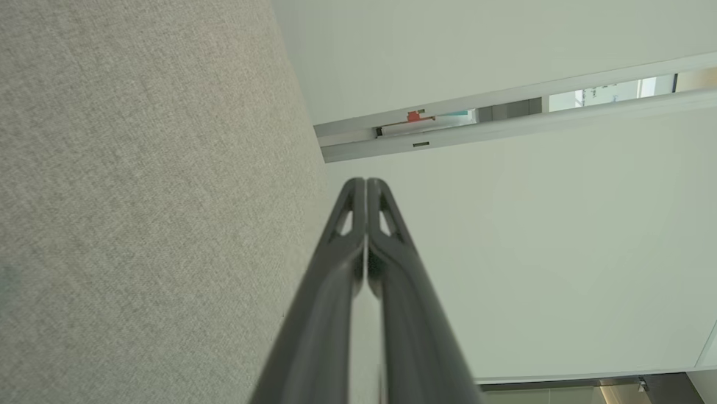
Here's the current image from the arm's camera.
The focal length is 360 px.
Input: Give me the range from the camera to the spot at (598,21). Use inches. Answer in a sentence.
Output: That's 23.7 in.
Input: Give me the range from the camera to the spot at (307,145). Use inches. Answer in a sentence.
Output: That's 15.9 in.
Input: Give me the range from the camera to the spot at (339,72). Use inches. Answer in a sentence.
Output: That's 27.6 in.
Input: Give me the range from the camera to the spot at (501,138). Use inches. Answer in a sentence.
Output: That's 29.4 in.
